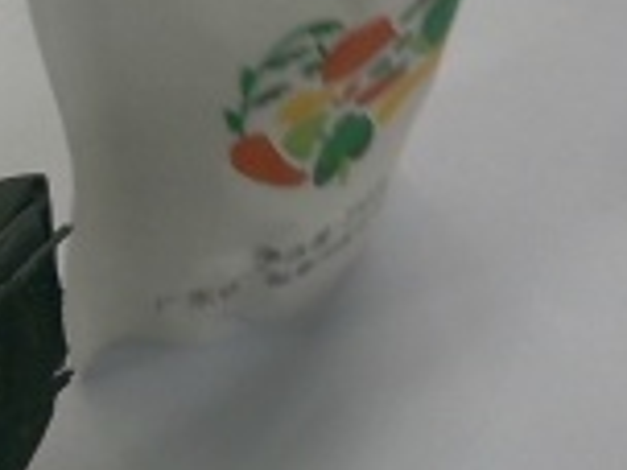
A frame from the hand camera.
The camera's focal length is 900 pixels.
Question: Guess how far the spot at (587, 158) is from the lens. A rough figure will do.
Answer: 23 cm

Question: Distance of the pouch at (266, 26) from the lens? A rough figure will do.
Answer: 12 cm

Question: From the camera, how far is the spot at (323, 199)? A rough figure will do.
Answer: 16 cm

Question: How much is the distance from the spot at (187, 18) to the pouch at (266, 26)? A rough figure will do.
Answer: 1 cm

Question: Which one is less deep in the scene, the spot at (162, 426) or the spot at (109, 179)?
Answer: the spot at (109, 179)

